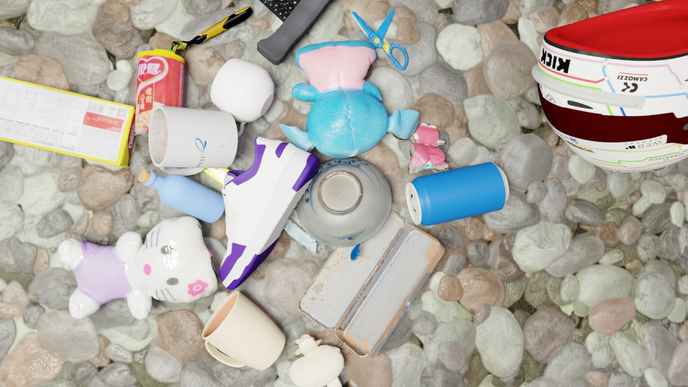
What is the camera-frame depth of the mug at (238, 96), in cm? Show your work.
Opposite edges: (221, 66), (264, 114)
True size across the line of sight: about 9.8 cm
Size in the image = sqrt((264 - 221)^2 + (114 - 66)^2) = 64 px
Focal length: about 490 px
Depth = focal length * true size / size in the image = 490 * 9.8 / 64 = 75.0 cm
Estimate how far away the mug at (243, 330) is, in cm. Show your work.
Opposite edges: (213, 312), (274, 362)
True size across the line of sight: about 11.9 cm
Size in the image = sqrt((274 - 213)^2 + (362 - 312)^2) = 79 px
Depth = focal length * true size / size in the image = 490 * 11.9 / 79 = 73.8 cm
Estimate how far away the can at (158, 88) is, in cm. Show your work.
Opposite edges: (150, 50), (146, 132)
True size across the line of sight: about 12.3 cm
Size in the image = sqrt((150 - 146)^2 + (132 - 50)^2) = 82 px
Depth = focal length * true size / size in the image = 490 * 12.3 / 82 = 73.5 cm
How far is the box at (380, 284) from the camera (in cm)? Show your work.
Opposite edges: (412, 225), (338, 337)
True size across the line of sight: about 21.3 cm
Size in the image = sqrt((412 - 338)^2 + (337 - 225)^2) = 134 px
Depth = focal length * true size / size in the image = 490 * 21.3 / 134 = 77.9 cm
